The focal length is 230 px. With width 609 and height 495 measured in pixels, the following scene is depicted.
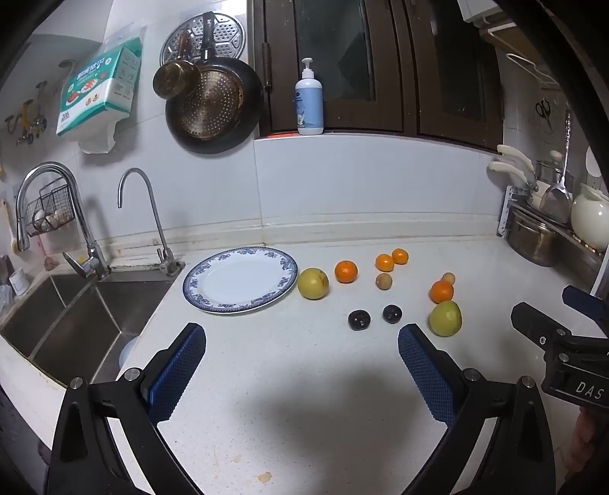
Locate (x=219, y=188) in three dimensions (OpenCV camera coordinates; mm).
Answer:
(-191, -160, 498)

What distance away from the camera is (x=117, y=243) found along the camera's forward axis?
544mm

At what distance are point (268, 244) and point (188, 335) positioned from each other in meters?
0.47

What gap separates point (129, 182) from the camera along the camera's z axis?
0.47 metres

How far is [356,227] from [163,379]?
51.8cm

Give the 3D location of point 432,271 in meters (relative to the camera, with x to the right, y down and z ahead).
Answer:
(0.259, 0.026, 0.415)

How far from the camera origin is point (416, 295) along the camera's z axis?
0.36 metres

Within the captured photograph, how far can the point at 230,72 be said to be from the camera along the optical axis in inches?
13.17

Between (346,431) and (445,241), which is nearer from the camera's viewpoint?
(346,431)

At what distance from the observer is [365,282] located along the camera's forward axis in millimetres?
401

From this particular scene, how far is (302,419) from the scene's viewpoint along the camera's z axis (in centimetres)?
19.7

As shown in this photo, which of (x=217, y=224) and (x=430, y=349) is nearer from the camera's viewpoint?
(x=430, y=349)

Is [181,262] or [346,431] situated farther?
[181,262]

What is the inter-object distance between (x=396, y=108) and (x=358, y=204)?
0.918ft

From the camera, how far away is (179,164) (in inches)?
18.22

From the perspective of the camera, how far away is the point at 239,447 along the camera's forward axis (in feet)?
0.55

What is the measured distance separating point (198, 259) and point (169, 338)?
9.85 inches
